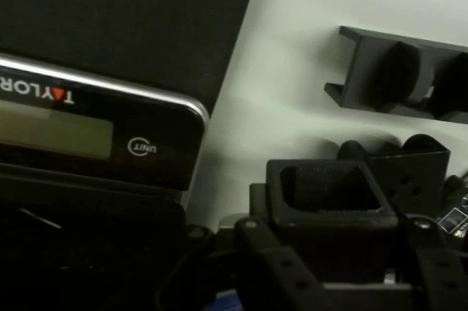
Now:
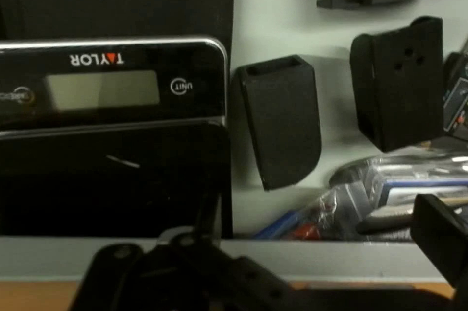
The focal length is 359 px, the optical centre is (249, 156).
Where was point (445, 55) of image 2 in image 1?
[445, 179]
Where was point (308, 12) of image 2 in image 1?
[312, 94]
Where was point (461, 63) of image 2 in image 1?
[460, 192]
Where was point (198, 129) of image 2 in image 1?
[149, 201]
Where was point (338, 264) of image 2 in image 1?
out of view
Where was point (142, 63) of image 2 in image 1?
[98, 110]
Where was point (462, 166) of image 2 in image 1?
hidden
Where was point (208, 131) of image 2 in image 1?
[163, 207]
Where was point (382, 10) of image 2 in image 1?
[396, 115]
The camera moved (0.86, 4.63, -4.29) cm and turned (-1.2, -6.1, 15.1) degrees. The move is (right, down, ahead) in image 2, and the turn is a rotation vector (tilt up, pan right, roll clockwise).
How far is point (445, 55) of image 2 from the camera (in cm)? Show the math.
In image 1: (445, 179)
Lens distortion: small
With the camera's turn undone = (445, 179) rotated by (1.2, 6.1, -15.1) degrees = (496, 112)
Shift in y = 112 - 55 = 57 px
Pixels from centre = 112 - 156 = -44 px
Depth = (focal length * move down - pixels from centre * move ahead) / shift = (359 * 4.63 - (-44) * (-4.29)) / 57 = (1662.17 - 188.76) / 57 = 1473.41 / 57 = 25.8 cm
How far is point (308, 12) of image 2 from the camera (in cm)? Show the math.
In image 1: (312, 94)
Lens distortion: small
With the camera's turn undone = (312, 94) rotated by (1.2, 6.1, -15.1) degrees = (332, 65)
Shift in y = 65 - 12 = 53 px
Pixels from centre = 65 - 156 = -91 px
Depth = (focal length * move down - pixels from centre * move ahead) / shift = (359 * 4.63 - (-91) * (-4.29)) / 53 = (1662.17 - 390.39) / 53 = 1271.78 / 53 = 24.0 cm
